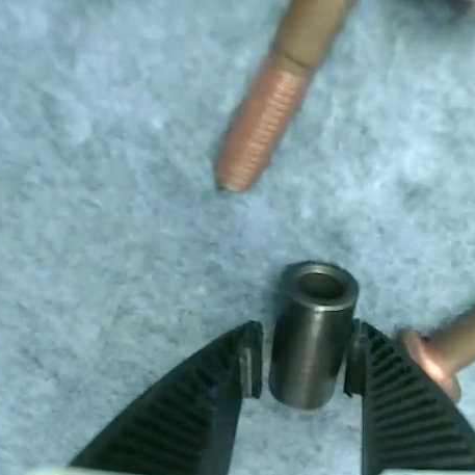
Operator: Give your best guess for how wide the dark sleeve is. Report lengths in mm.
Robot: Best guess: 17 millimetres.
Operator: The dark sleeve: how long in mm?
Robot: around 35 millimetres
Operator: depth from camera for the dark sleeve
Report lengths in mm.
Robot: 99 millimetres or so.
